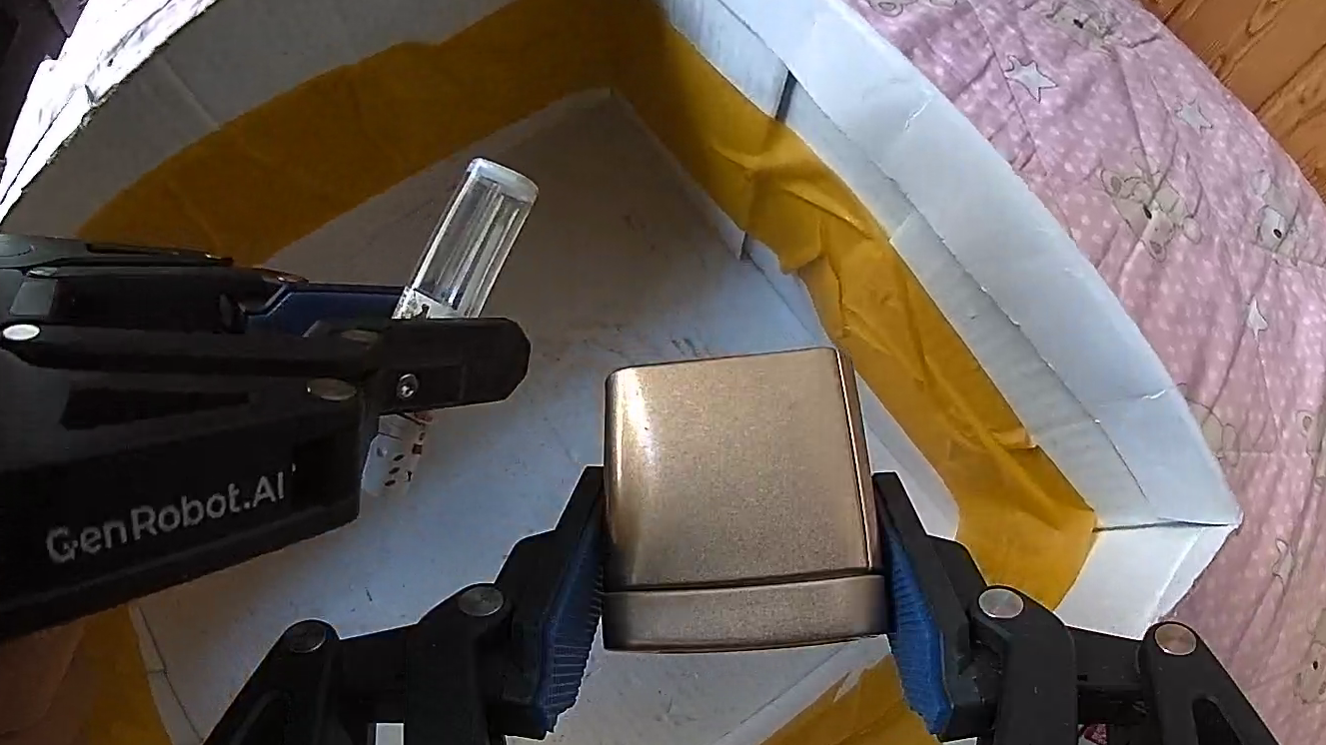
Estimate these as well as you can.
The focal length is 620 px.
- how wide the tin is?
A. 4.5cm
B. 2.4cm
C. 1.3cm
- A
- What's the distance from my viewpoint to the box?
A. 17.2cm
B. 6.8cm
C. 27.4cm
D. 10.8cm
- D
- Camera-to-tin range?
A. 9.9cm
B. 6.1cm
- A
